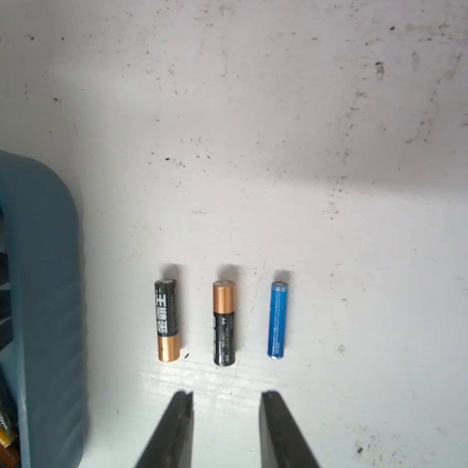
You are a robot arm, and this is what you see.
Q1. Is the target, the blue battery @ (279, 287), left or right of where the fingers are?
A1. Right

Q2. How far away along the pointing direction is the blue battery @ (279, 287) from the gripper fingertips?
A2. 85 mm

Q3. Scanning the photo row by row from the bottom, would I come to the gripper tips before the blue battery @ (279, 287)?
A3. Yes

